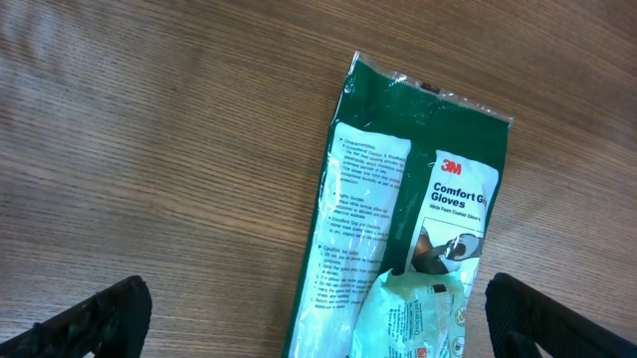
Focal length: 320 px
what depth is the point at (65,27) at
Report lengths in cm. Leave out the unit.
17.2

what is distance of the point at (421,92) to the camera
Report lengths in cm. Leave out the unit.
21.2

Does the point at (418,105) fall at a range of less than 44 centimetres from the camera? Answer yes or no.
yes

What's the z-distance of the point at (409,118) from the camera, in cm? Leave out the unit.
21.0

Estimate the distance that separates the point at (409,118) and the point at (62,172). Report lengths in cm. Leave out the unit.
20.4

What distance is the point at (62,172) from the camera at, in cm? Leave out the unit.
17.3

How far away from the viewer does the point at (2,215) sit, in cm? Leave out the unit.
16.6

